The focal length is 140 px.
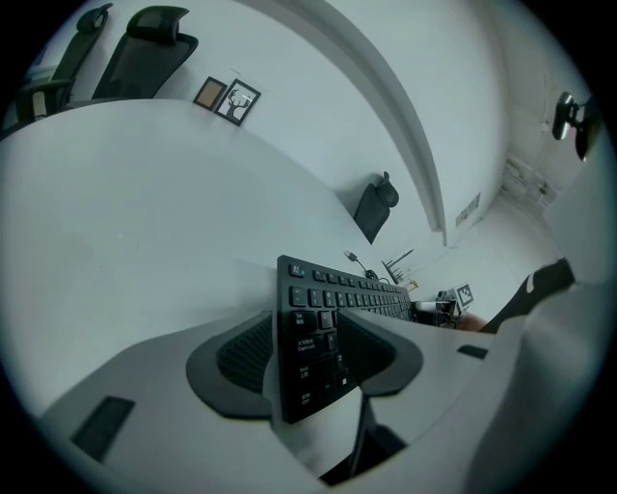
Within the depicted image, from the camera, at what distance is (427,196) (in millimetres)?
1171

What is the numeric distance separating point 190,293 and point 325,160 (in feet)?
3.023

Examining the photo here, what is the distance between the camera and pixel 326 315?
116 mm

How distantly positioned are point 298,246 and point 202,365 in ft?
0.604

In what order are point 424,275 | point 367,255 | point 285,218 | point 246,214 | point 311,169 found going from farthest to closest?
1. point 424,275
2. point 311,169
3. point 367,255
4. point 285,218
5. point 246,214

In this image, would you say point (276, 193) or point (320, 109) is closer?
point (276, 193)

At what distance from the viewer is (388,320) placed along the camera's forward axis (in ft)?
0.219

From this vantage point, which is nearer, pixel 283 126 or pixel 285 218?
pixel 285 218

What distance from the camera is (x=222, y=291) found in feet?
0.324

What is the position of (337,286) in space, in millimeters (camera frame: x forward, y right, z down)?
(136, 29, 40)

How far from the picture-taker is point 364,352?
0.203 ft

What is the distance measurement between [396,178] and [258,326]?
128.8cm

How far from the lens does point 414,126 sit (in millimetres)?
643

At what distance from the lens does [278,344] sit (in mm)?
99

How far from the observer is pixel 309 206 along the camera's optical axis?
1.241ft

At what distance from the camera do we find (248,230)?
0.531 feet

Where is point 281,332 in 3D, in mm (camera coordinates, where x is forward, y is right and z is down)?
(97, -19, 64)

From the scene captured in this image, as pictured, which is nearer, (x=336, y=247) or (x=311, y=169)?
(x=336, y=247)

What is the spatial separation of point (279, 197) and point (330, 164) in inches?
27.61

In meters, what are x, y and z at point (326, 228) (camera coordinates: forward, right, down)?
(0.355, 0.046, -0.041)

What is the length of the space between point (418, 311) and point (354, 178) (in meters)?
0.876

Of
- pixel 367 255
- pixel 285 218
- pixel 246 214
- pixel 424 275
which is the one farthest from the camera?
pixel 424 275

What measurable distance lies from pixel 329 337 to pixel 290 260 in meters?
0.075
